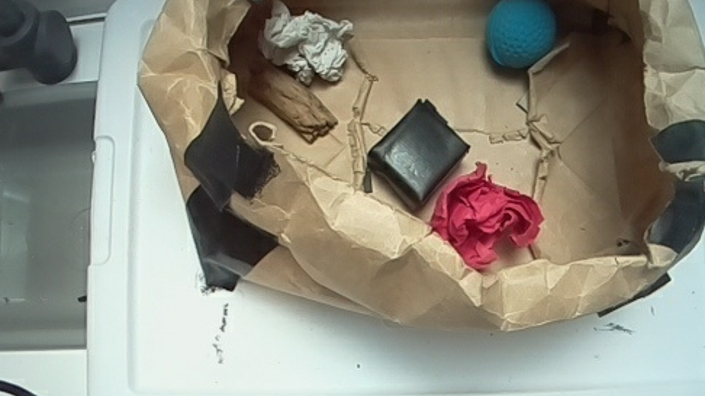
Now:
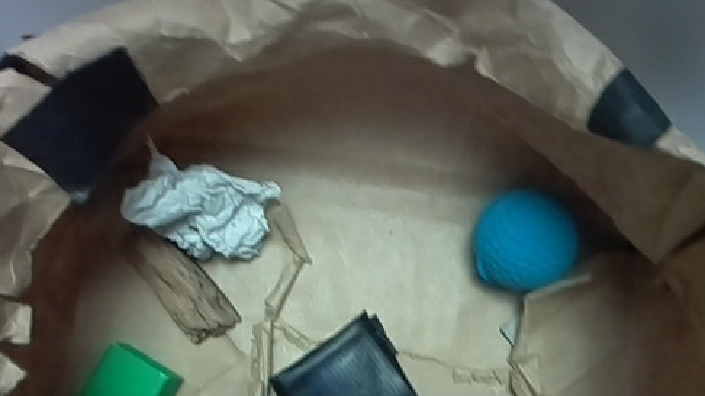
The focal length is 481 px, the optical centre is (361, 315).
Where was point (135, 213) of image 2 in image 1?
[272, 36]
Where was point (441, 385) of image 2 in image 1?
[483, 146]
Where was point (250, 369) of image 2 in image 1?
[350, 152]
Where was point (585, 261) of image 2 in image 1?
[563, 36]
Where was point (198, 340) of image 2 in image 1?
[311, 139]
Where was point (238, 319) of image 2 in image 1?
[336, 122]
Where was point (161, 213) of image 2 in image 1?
[286, 37]
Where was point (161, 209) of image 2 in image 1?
[286, 34]
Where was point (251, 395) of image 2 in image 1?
[355, 166]
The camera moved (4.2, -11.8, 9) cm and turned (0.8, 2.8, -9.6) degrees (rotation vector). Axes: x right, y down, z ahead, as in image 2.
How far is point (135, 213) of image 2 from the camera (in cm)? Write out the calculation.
Match in image 1: (272, 36)
Lens distortion: too large to triangulate
Depth ≈ 15.9 cm
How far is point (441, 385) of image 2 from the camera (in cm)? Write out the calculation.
Match in image 1: (483, 146)
Lens distortion: small
Without the rotation = (483, 146) rotated by (-0.8, -2.8, 9.6) degrees = (483, 176)
Parallax in y = 176 - 385 = -209 px
Pixels from centre = 176 - 315 = -139 px
Depth = (focal length × move down - pixels from centre × move ahead) / parallax = (481 × (-11.8) - (-139) × 9) / (-209) = (-5675.8 - (-1251)) / (-209) = -4424.8 / (-209) = 21.2 cm
